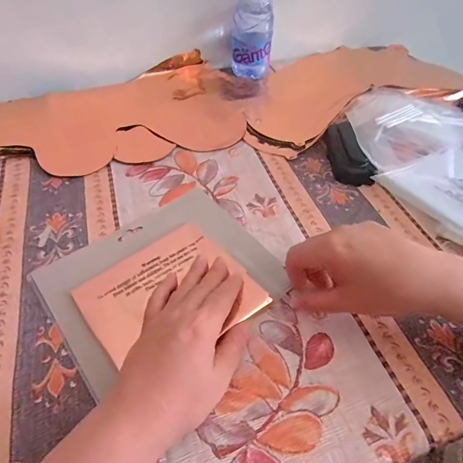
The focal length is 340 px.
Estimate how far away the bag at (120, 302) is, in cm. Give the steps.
Edge pixels: (70, 352), (268, 249)
True span ≈ 21.2 cm
Span in pixels = sqrt((268 - 70)^2 + (352 - 249)^2) = 223 px
Depth = focal length * true span / span in pixels = 340 * 21.2 / 223 = 32.3 cm
